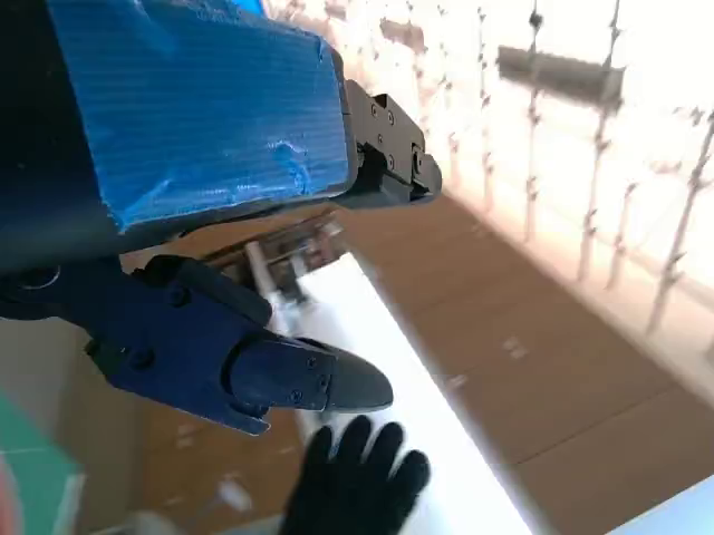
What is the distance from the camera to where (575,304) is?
2.234m

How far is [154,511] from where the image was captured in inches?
73.02

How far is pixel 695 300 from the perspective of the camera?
7.835ft

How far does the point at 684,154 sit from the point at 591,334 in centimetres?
104.5

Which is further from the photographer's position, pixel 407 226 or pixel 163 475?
pixel 407 226

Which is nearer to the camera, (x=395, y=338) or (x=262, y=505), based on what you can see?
(x=262, y=505)

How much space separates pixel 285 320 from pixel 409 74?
9.057ft

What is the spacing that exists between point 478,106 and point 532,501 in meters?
2.917

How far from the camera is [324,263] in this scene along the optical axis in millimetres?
3610

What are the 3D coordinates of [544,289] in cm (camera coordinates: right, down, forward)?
(102.8, 10.3, 237.0)

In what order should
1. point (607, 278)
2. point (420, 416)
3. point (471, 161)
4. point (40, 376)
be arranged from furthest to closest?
1. point (471, 161)
2. point (607, 278)
3. point (420, 416)
4. point (40, 376)

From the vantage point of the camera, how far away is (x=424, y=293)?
258.5 centimetres

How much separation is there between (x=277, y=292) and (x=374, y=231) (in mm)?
866

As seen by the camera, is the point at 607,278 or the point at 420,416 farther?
the point at 607,278

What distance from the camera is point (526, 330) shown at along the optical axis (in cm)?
218.5

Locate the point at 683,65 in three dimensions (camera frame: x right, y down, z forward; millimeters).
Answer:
(1561, -978, 2066)

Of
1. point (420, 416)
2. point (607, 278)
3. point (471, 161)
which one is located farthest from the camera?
point (471, 161)

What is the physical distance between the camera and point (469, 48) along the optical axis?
336.6cm

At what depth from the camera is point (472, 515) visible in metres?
1.774

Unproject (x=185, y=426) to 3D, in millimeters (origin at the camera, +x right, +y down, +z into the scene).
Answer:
(-849, 780, 2172)

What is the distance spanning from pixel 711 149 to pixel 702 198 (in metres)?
0.244

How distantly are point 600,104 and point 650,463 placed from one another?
195.1 centimetres

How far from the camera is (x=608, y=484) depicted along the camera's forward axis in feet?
5.102
